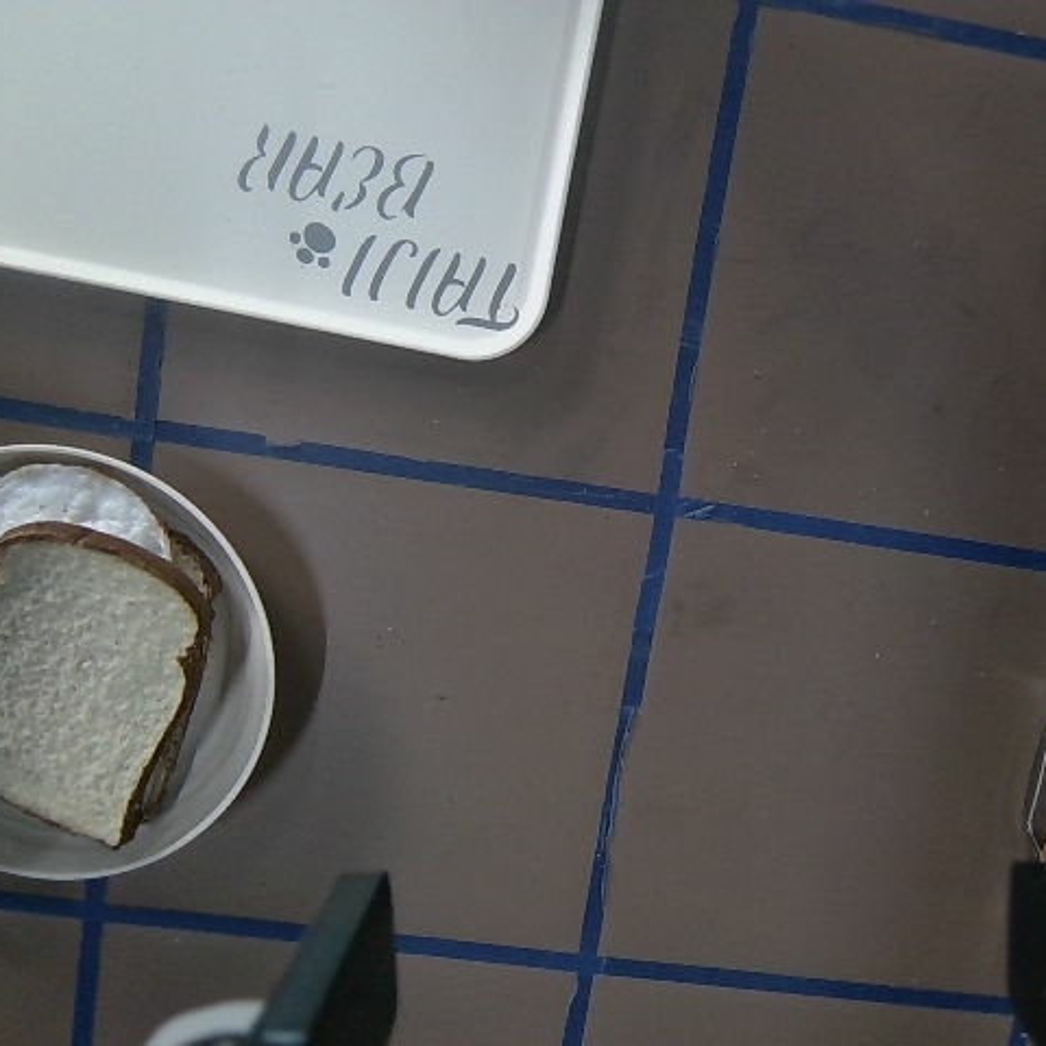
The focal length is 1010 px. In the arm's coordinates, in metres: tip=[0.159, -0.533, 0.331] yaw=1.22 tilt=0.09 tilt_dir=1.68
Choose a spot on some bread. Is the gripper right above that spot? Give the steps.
Bread: pixel (64, 674)
Where the gripper would land: (592, 594)
Gap right in the picture ≈ -0.233 m
Gap up in the picture ≈ -0.024 m
Picture right, in the arm's axes = (cos(yaw), sin(yaw)) = (cos(1.22), sin(1.22)) = (0.344, 0.939)
Picture up, in the arm's axes = (-sin(yaw), cos(yaw)) = (-0.939, 0.344)
Move = gap right × picture right + gap up × picture up = -0.233 × (0.344, 0.939) + (-0.024) × (-0.939, 0.344) = (-0.058, -0.227) m
Target = tip + move = (0.159, -0.533) + (-0.058, -0.227) = (0.101, -0.760) m
Length of the move = √((-0.058)² + (-0.227)²) = 0.234 m
Lined up (within 0.02 m)? 0.234 ≥ 0.02, so no
